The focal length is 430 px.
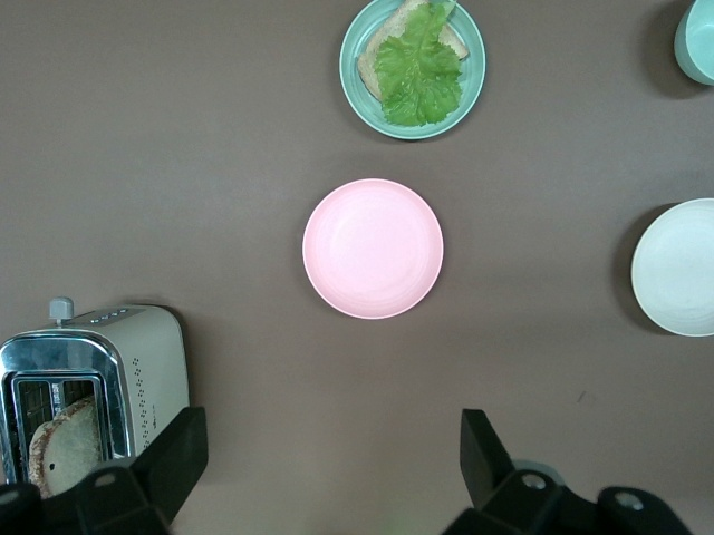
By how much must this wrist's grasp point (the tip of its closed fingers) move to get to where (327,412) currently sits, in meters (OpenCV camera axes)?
(-0.041, 0.155, 0.502)

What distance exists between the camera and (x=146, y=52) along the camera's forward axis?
611 millimetres

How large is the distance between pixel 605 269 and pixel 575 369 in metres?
0.157

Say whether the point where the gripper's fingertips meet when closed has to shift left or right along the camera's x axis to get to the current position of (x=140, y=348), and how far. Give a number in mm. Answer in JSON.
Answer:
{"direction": "left", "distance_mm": 264}

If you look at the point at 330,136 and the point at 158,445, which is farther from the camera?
the point at 330,136

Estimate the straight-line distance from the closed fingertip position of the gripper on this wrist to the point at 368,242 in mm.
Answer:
483

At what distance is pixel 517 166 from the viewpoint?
2.040 ft

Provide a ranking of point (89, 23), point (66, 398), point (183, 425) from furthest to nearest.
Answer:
point (89, 23)
point (66, 398)
point (183, 425)

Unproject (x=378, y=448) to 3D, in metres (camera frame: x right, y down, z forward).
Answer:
(0.028, 0.275, 0.671)

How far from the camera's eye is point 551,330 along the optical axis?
64.7cm

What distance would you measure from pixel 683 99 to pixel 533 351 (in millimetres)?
417

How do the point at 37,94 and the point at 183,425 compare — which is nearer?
the point at 183,425

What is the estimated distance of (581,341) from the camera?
648 mm

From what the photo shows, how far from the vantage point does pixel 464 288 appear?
64.3 centimetres

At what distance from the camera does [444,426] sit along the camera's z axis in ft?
2.183

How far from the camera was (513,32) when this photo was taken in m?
0.602

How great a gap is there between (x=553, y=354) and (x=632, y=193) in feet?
0.860

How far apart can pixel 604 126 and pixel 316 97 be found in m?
0.414

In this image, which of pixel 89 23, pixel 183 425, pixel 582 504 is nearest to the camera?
pixel 582 504

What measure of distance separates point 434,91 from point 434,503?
0.619 metres

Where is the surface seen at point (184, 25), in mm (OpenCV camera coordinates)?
(-249, -350, 606)

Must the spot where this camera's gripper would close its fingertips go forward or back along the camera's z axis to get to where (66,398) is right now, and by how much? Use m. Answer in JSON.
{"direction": "forward", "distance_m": 0.338}

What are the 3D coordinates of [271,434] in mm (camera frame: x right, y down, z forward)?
(-138, 252, 671)

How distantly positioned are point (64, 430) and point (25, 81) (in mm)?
497

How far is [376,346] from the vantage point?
2.146ft

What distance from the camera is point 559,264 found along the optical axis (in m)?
0.636

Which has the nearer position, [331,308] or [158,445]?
[158,445]
